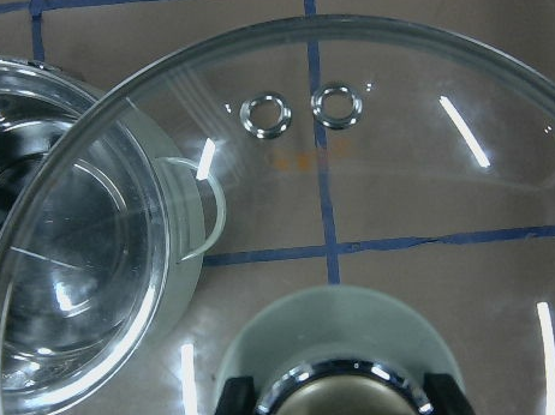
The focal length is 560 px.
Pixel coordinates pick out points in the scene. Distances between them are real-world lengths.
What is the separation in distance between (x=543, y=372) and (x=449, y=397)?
1.359 ft

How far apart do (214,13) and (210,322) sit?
272 millimetres

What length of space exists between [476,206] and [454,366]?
36.3 cm

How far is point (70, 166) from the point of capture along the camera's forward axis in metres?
0.20

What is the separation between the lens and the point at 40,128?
17.41 inches

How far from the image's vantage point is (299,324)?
0.486 feet

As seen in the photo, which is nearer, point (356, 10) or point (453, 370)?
point (453, 370)

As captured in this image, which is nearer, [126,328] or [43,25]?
[126,328]

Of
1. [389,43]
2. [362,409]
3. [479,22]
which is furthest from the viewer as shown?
[479,22]

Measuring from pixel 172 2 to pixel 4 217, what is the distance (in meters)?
0.23

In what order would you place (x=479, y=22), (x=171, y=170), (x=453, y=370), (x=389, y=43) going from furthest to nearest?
1. (x=479, y=22)
2. (x=171, y=170)
3. (x=389, y=43)
4. (x=453, y=370)

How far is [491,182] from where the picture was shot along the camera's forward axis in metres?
0.48

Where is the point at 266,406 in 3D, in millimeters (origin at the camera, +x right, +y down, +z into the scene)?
(-3, 45, 128)

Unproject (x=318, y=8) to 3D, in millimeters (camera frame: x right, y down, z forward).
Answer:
(36, -174, 489)

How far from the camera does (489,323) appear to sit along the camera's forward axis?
487 mm

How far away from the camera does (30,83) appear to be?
36.8 cm

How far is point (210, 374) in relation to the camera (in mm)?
498

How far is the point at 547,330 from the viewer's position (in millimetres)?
485

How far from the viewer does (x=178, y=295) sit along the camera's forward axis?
435 millimetres

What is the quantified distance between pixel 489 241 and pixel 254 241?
0.679 ft

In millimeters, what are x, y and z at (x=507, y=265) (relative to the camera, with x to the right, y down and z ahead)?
(202, 51, 485)
